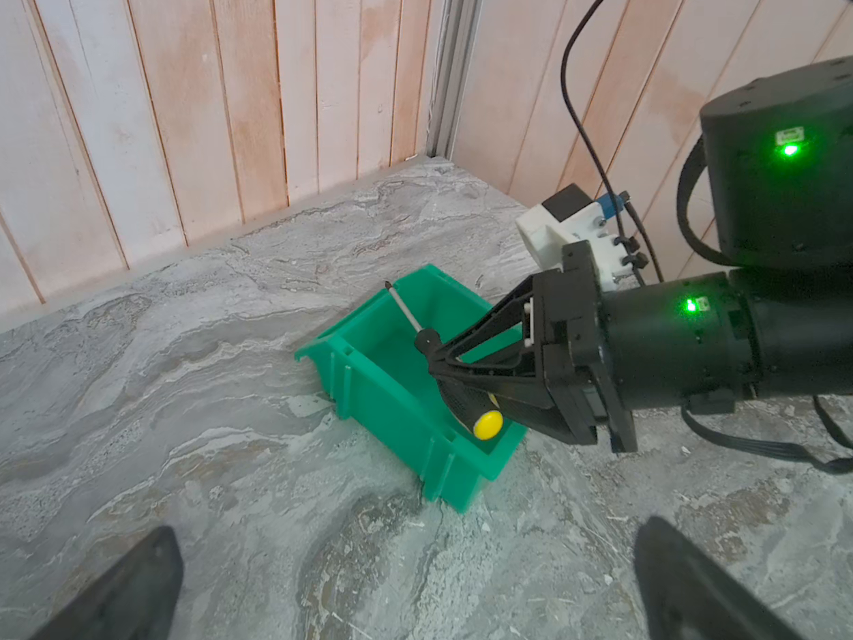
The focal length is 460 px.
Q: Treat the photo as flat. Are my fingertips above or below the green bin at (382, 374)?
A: Below.
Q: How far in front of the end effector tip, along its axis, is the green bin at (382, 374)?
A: 18.4cm.
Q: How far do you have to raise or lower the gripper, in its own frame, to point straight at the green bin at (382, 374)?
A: 10.7cm down.
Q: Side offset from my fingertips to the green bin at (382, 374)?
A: 2.1cm left.
